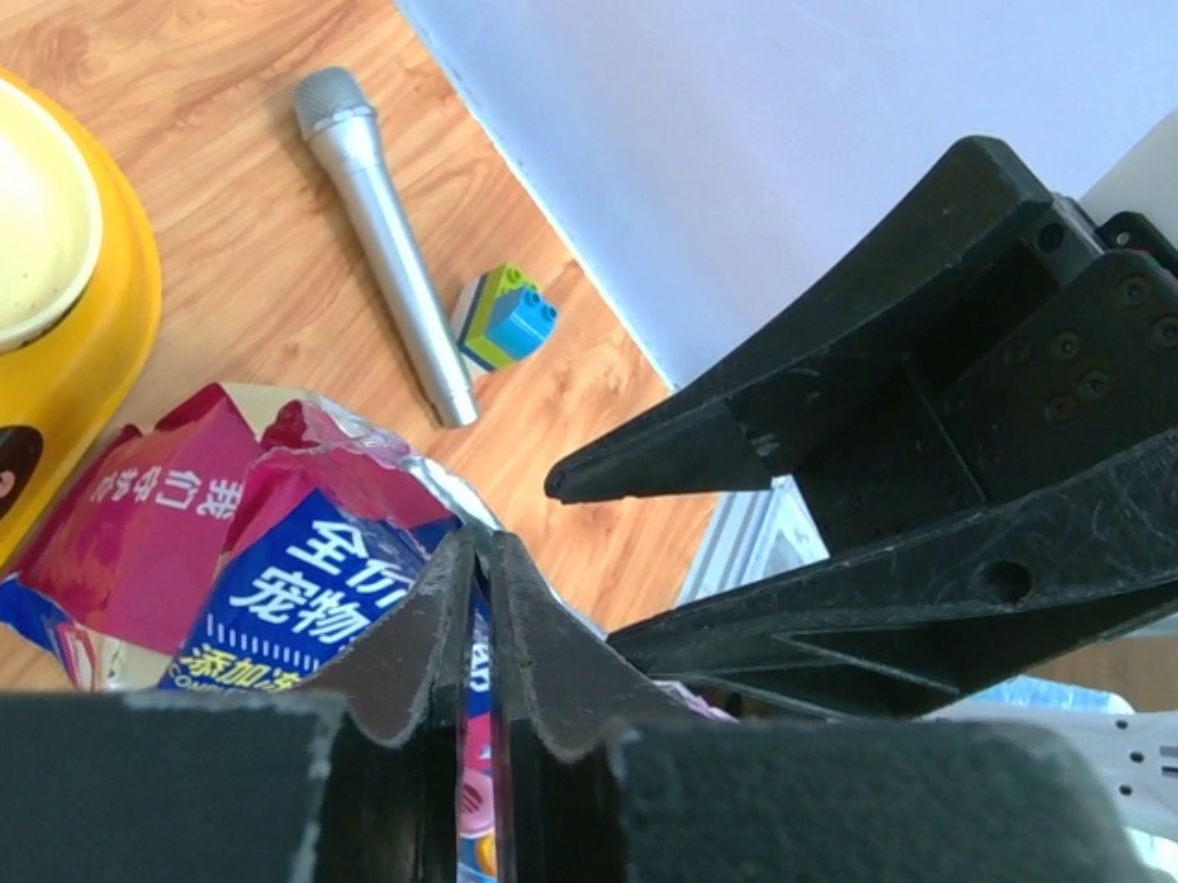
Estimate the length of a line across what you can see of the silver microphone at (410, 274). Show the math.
True size ~ 23.0 cm
Edges: (315, 72), (477, 414)
Apparent size = sqrt((477 - 315)**2 + (414 - 72)**2) = 378 px
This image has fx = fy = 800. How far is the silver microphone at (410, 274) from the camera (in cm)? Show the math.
Distance = focal length * true size / apparent size = 800 * 23.0 / 378 = 48.7 cm
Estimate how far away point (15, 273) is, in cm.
35.3
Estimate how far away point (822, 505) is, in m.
0.22
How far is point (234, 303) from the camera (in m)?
0.46
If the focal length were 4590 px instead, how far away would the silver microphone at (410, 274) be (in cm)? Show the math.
Distance = focal length * true size / apparent size = 4590 * 23.0 / 378 = 279.3 cm
